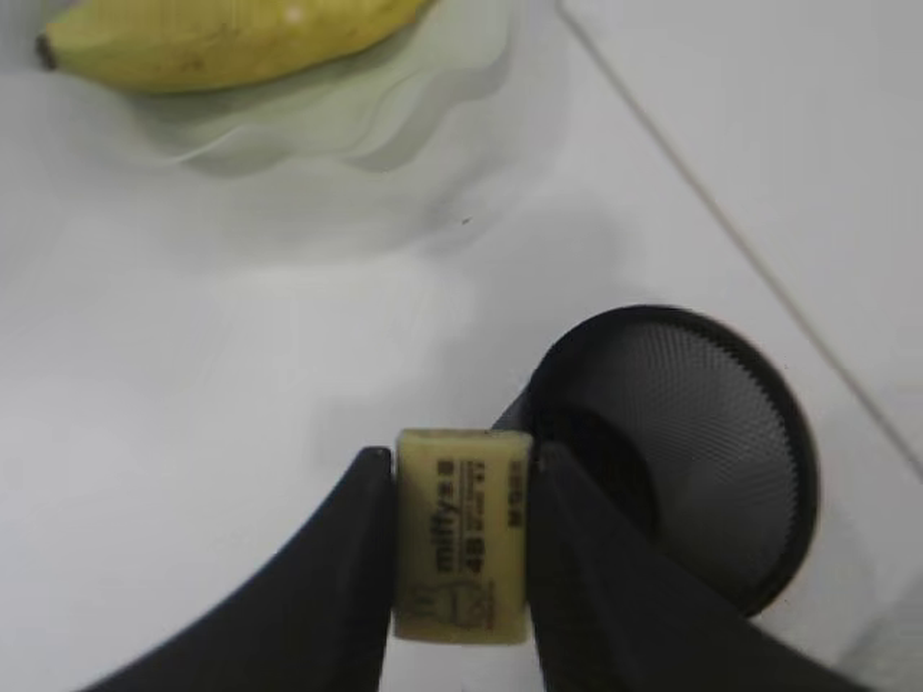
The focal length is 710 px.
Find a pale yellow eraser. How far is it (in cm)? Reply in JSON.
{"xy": [459, 535], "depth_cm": 11.1}
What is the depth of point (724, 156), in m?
0.366
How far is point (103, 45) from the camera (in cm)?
27.6
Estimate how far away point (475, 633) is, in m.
0.111
